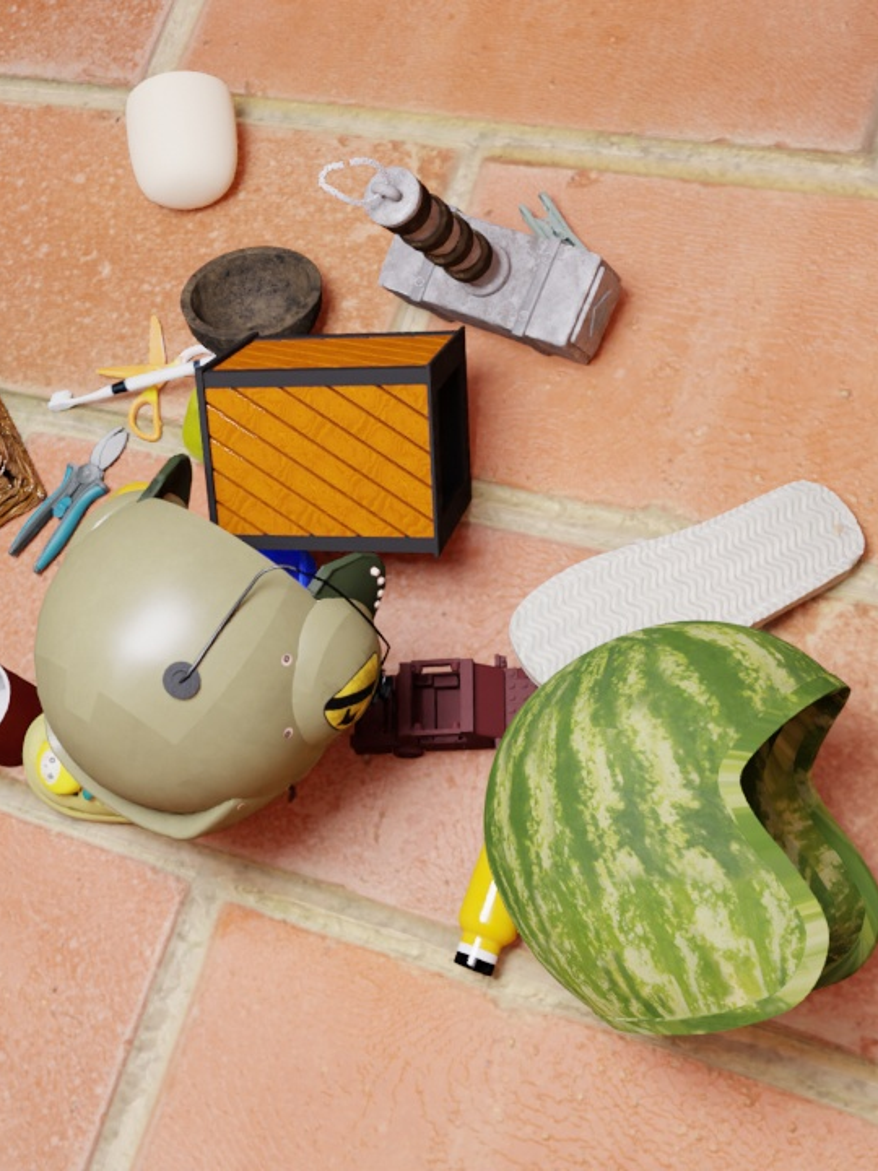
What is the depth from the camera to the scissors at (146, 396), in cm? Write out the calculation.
Opposite edges: (154, 314), (145, 441)
Real size across the line of sight ≈ 11.3 cm
Size in the image = √((154 − 145)² + (441 − 314)²) = 127 px
Focal length ≈ 1490 px
Distance = focal length × real size / size in the image = 1490 × 11.3 / 127 = 132.6 cm
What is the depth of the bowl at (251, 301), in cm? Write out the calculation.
Opposite edges: (180, 300), (322, 300)
Real size across the line of sight ≈ 12.2 cm
Size in the image = 322 − 180 = 142 px
Distance = focal length × real size / size in the image = 1490 × 12.2 / 142 = 128.0 cm
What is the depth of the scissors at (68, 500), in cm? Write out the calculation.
Opposite edges: (117, 428), (15, 557)
Real size across the line of sight ≈ 14.4 cm
Size in the image = √((117 − 15)² + (557 − 428)²) = 164 px
Distance = focal length × real size / size in the image = 1490 × 14.4 / 164 = 130.8 cm
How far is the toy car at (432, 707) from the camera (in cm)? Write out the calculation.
Opposite edges: (351, 744), (534, 684)
Real size across the line of sight ≈ 14.3 cm
Size in the image = √((534 − 351)² + (744 − 684)²) = 193 px
Distance = focal length × real size / size in the image = 1490 × 14.3 / 193 = 110.4 cm
